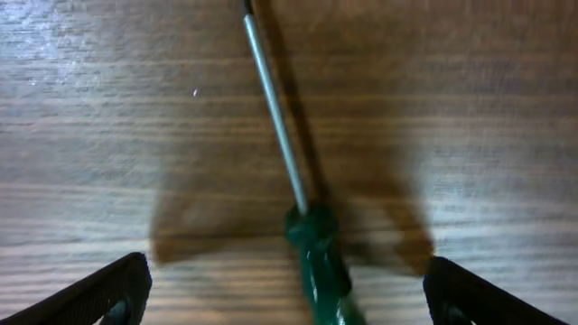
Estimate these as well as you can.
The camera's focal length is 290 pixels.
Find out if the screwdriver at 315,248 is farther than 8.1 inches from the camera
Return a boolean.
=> False
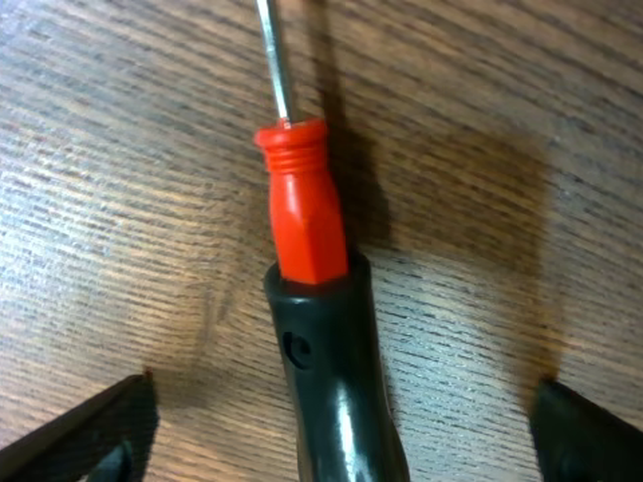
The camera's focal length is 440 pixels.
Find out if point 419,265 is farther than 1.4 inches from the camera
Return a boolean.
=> True
